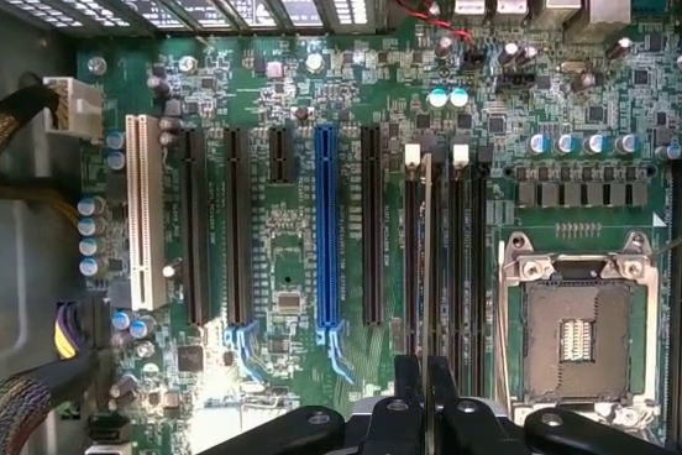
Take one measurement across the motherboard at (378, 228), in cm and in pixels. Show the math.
Physical span ≈ 27.4 cm
Edge pixels: (82, 248), (678, 208)
Span in pixels = √((678 − 82)² + (248 − 208)²) = 597 px
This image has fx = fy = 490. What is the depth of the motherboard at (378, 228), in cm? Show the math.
Distance from the camera = focal length × physical span / span in pixels = 490 × 27.4 / 597 = 22.5 cm
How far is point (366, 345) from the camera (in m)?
0.23
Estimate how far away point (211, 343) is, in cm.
22.9
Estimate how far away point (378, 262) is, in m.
0.22
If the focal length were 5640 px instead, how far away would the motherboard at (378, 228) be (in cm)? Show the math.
Distance from the camera = focal length × physical span / span in pixels = 5640 × 27.4 / 597 = 258.9 cm
